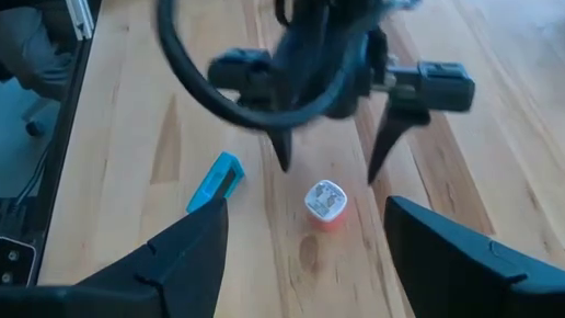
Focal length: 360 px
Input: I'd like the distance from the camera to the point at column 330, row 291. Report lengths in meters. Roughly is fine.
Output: The depth is 0.29 m.
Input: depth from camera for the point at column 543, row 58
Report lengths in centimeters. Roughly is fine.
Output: Depth: 37 cm.
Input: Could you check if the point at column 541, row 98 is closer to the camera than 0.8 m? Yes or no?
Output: Yes
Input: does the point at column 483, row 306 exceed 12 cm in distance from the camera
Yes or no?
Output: No
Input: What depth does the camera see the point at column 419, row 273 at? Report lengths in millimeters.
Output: 85 mm from the camera.
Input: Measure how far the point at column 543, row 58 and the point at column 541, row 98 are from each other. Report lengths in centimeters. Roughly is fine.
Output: Straight line: 5 cm.
